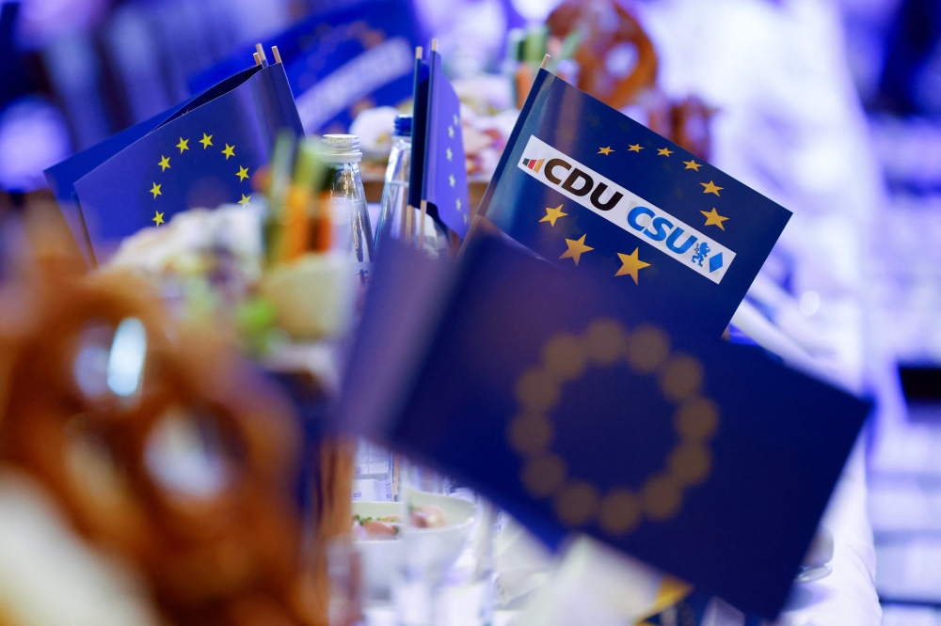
Q: Between the clear water bottle near (349, 202) and the eu flag near (612, 422), how far is it, in mm?
A: about 350 millimeters
Q: Which is the closer of the two, the eu flag near (612, 422) or the clear water bottle near (349, 202)?
A: the eu flag
Q: I need the length of the eu flag near (612, 422). [mm]
A: about 255 millimeters
